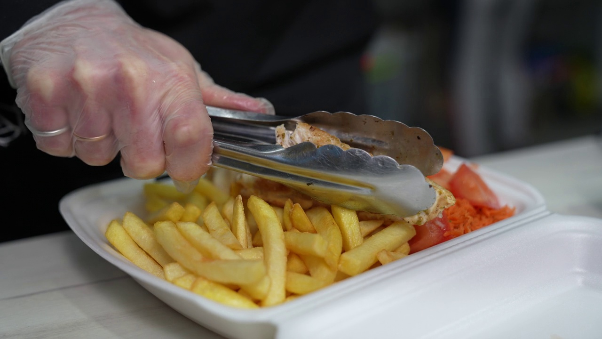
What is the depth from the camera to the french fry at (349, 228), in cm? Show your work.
Edges: (332, 205), (346, 251)
Actual size parallel to the image plane: about 2.3 cm
Size in the image = sqrt((346 - 332)^2 + (251 - 205)^2) = 48 px
Focal length: about 1430 px
Distance from the camera = focal length * actual size / size in the image = 1430 * 2.3 / 48 = 68.5 cm
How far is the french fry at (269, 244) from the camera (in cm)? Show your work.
Edges: (256, 196), (273, 305)
Actual size parallel to the image plane: about 5.1 cm
Size in the image = sqrt((273 - 256)^2 + (305 - 196)^2) = 110 px
Distance from the camera = focal length * actual size / size in the image = 1430 * 5.1 / 110 = 66.3 cm
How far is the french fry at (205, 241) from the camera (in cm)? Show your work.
Edges: (177, 222), (229, 260)
Actual size parallel to the image plane: about 3.0 cm
Size in the image = sqrt((229 - 177)^2 + (260 - 222)^2) = 64 px
Distance from the camera = focal length * actual size / size in the image = 1430 * 3.0 / 64 = 67.0 cm
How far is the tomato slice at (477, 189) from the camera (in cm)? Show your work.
Edges: (456, 171), (499, 208)
Actual size parallel to the image plane: about 3.0 cm
Size in the image = sqrt((499 - 456)^2 + (208 - 171)^2) = 57 px
Distance from the camera = focal length * actual size / size in the image = 1430 * 3.0 / 57 = 75.3 cm
